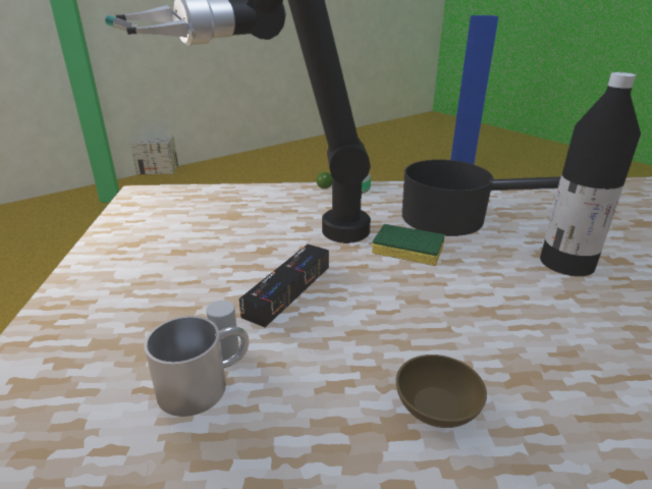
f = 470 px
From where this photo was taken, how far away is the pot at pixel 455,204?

Somewhere near 86.4 centimeters.

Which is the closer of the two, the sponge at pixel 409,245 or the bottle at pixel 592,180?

The bottle, it seems.

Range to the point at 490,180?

It's 89.8 centimeters away.

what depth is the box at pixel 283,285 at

Maybe 68.6 centimeters.

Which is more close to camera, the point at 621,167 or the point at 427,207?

Closer: the point at 621,167

